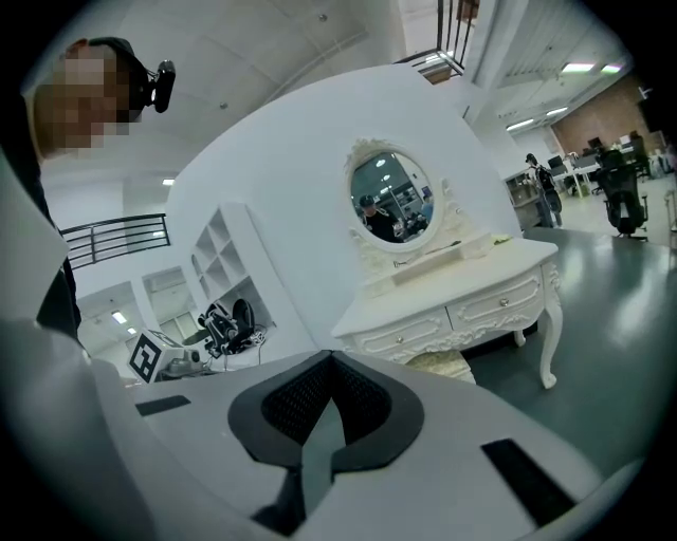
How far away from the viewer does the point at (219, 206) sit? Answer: 1.006 metres
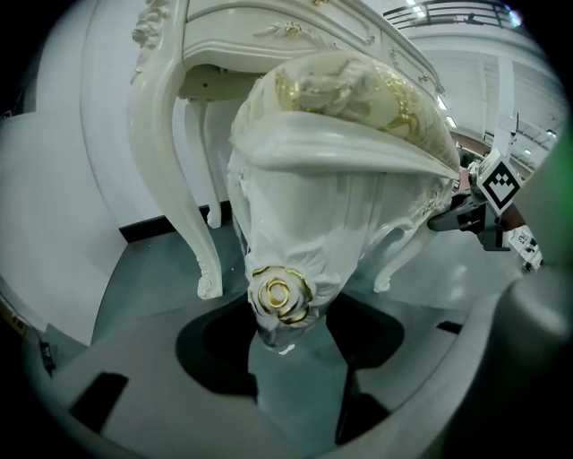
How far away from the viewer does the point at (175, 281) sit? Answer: 0.373 metres
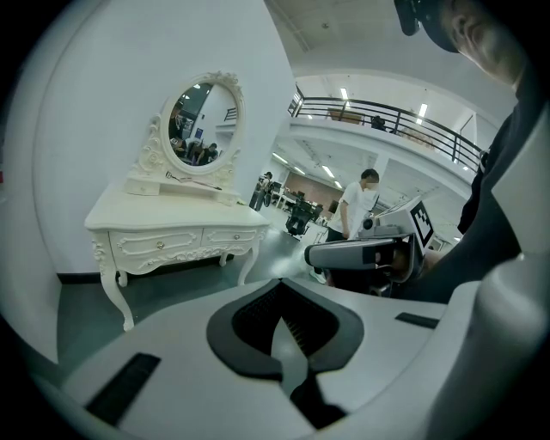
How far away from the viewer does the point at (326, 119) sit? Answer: 2.307 metres
